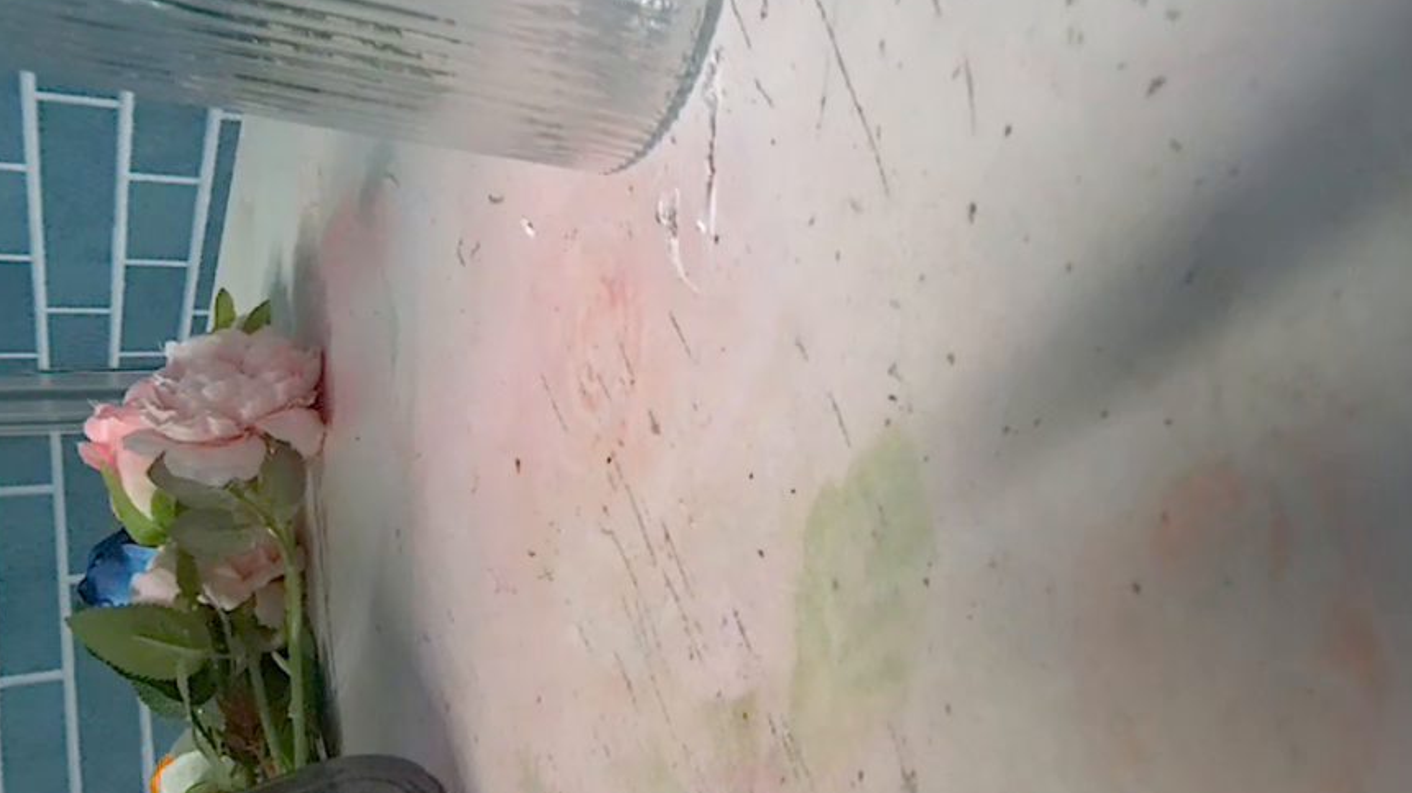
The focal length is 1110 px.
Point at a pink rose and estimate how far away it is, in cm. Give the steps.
Pixel: (230, 394)
Edge pixels: (184, 341), (223, 484)
Size in pixels = sqrt((223 - 184)^2 + (484 - 341)^2) = 148 px
Real size: about 5.4 cm
Depth = focal length * real size / size in pixels = 1110 * 5.4 / 148 = 40.5 cm
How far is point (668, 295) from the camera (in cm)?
19.7
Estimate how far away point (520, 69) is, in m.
0.176
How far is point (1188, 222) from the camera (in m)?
0.108
